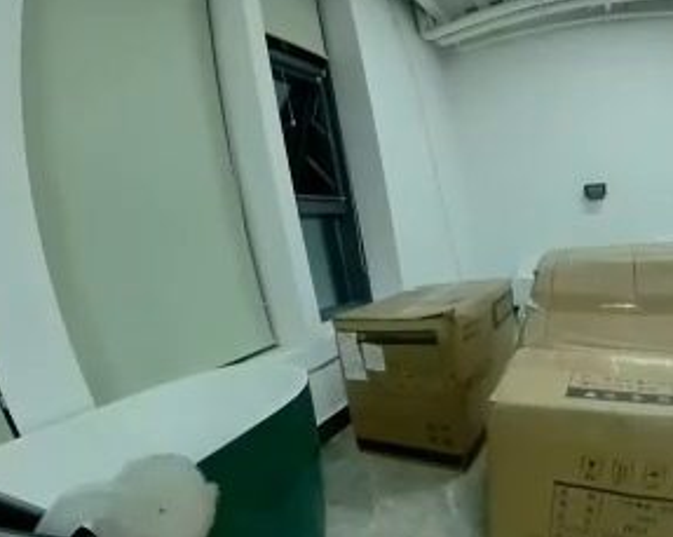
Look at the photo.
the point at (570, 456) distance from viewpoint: 0.44 m.
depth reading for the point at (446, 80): 2.94 m.
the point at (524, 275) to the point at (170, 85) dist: 2.27 m.
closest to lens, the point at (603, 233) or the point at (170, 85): The point at (170, 85).
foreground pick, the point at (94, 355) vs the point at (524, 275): The point at (94, 355).
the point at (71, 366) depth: 0.78 m.
